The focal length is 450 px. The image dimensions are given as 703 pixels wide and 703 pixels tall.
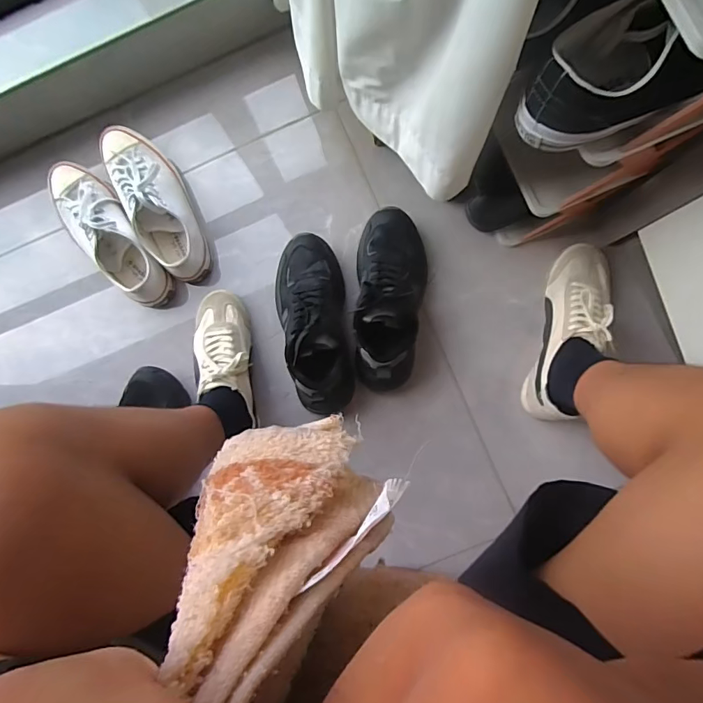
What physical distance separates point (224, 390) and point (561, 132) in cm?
55.5

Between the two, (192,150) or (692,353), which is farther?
(192,150)

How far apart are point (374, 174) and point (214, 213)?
12.01 inches

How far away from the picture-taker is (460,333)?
0.798 meters

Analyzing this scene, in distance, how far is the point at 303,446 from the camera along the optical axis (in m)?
0.166

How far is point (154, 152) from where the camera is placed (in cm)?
80.6

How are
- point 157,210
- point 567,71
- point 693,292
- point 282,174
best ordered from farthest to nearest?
point 282,174
point 157,210
point 693,292
point 567,71

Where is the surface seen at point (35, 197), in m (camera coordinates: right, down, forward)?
(-0.840, -0.409, 1.188)

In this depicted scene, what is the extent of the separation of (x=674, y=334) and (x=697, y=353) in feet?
0.135

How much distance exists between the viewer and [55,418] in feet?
0.994

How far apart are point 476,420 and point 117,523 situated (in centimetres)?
62.6

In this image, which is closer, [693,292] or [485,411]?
[693,292]

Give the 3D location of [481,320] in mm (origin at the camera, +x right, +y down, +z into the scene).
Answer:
(233, -56, 799)

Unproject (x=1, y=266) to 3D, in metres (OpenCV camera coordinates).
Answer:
(-0.724, -0.176, 0.922)

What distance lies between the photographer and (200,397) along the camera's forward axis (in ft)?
2.298

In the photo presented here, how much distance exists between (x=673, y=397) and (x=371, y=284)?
1.419 ft

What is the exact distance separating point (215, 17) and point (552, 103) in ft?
2.479

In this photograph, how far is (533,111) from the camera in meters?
0.421

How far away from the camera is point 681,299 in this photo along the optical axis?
66.1 cm

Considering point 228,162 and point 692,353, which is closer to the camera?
point 692,353

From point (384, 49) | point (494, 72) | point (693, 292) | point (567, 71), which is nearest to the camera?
point (567, 71)

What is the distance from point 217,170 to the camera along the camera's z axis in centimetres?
81.7

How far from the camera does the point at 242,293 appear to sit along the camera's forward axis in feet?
2.644
